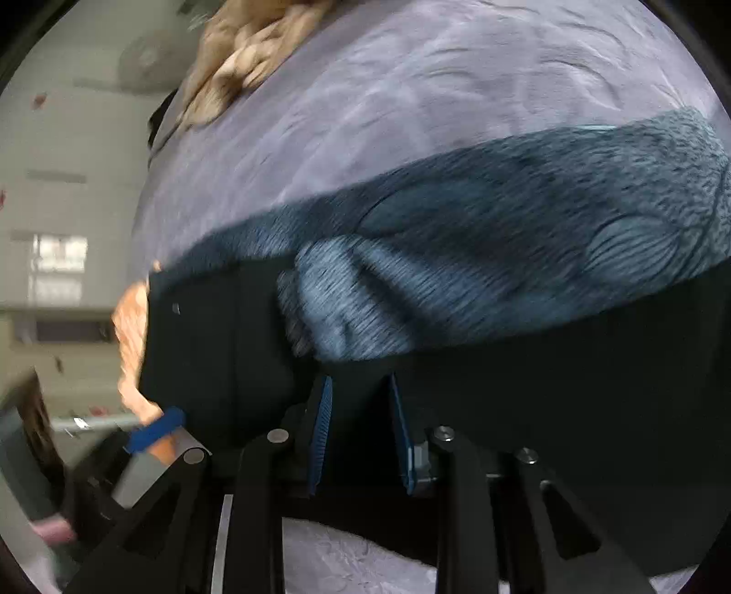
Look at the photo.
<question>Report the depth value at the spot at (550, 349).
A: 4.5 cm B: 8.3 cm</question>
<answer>B</answer>
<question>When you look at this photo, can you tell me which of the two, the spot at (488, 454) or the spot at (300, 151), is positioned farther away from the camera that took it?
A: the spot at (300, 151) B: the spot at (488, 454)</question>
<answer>A</answer>
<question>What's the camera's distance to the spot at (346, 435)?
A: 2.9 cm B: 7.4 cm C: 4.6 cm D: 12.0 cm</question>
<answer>D</answer>
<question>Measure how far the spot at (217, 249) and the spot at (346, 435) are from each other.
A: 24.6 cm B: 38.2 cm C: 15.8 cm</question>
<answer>C</answer>
